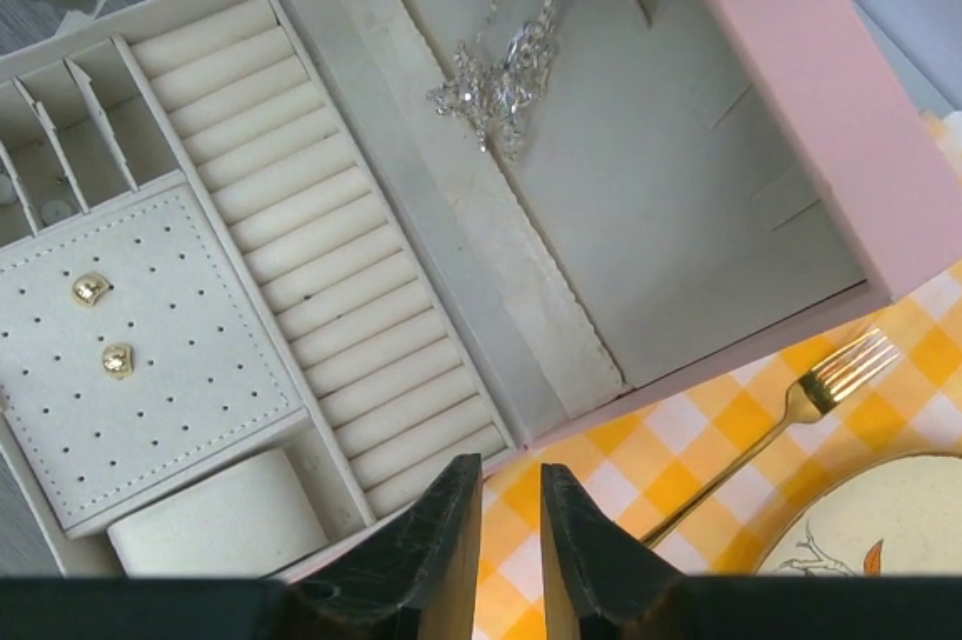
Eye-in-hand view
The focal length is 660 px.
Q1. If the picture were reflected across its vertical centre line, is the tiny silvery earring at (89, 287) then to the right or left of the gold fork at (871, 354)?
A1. Right.

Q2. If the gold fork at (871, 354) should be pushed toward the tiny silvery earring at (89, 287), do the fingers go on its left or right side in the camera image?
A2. Right.

